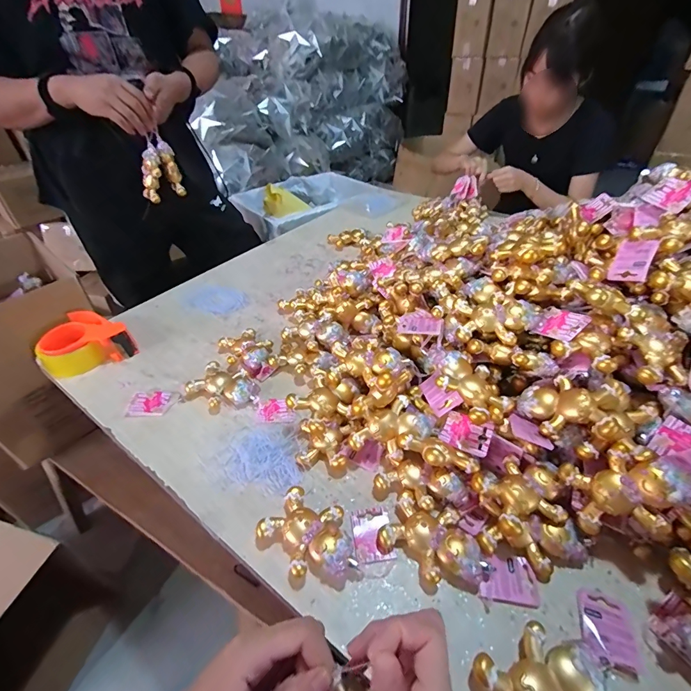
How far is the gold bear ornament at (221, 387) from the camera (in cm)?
59.9
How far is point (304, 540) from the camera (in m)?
0.41
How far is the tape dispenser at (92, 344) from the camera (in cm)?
66.0
